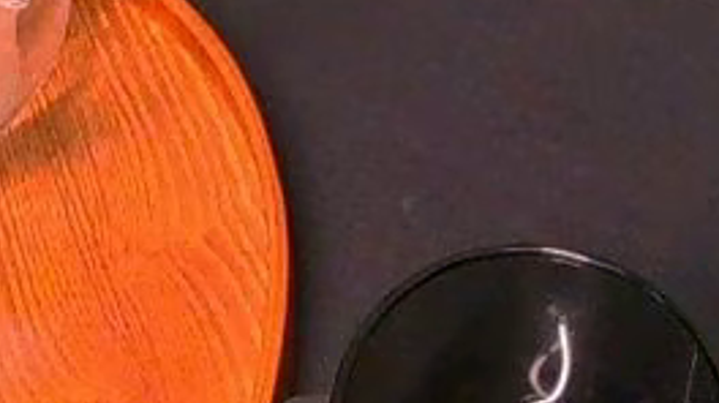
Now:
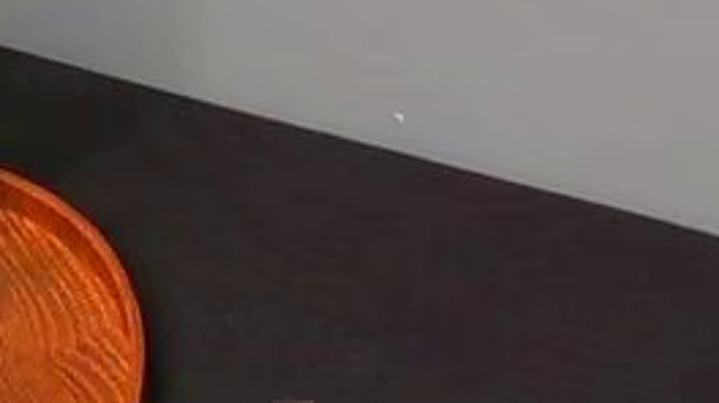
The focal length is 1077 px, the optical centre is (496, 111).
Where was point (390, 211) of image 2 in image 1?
[628, 41]
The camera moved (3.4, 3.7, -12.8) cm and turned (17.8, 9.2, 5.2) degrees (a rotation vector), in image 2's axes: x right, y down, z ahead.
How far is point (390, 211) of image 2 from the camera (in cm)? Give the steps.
In image 1: (628, 41)
Lens distortion: small
Without the rotation = (628, 41) rotated by (-17.8, -9.2, -5.2) degrees = (463, 377)
Disparity in y = 377 - 211 = 166 px
Pixels from centre = 377 - 111 = 266 px
Depth = (focal length * move down - pixels from centre * move ahead) / disparity = (1077 * 3.7 - 266 * (-12.8)) / 166 = (3984.9 - (-3404.8)) / 166 = 7389.7 / 166 = 44.5 cm
